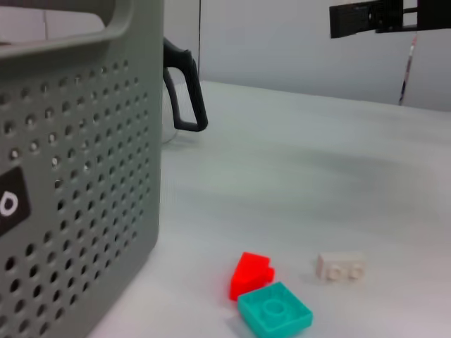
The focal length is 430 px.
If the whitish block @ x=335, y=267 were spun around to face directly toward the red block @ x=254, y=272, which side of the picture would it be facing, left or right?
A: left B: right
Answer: A
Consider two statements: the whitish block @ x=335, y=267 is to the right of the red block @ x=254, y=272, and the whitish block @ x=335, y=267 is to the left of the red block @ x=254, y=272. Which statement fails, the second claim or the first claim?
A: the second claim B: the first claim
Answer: A
